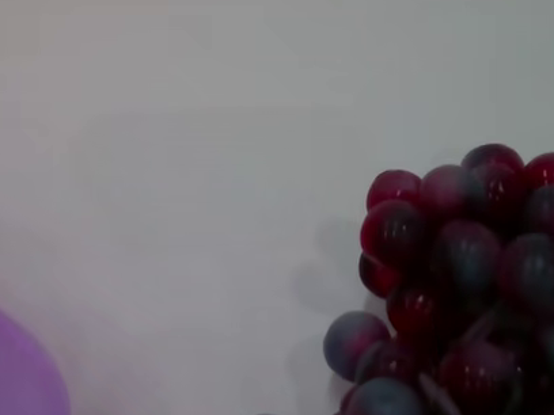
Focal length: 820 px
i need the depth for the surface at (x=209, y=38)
32.8 centimeters
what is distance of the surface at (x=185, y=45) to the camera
32.6 centimeters
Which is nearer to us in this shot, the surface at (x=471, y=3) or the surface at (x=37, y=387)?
the surface at (x=37, y=387)
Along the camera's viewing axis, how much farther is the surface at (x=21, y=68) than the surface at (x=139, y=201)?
4.6 centimeters
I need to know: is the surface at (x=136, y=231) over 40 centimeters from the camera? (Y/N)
N
